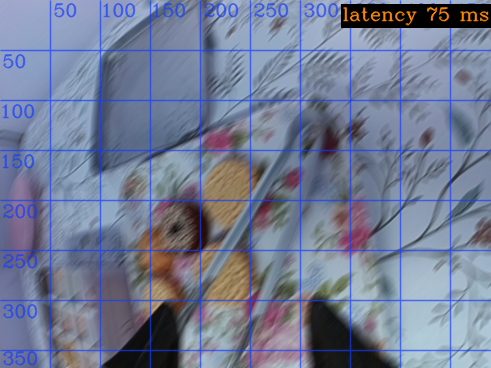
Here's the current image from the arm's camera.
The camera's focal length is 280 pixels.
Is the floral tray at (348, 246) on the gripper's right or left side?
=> Right.
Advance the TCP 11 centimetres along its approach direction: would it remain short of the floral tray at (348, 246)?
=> No.
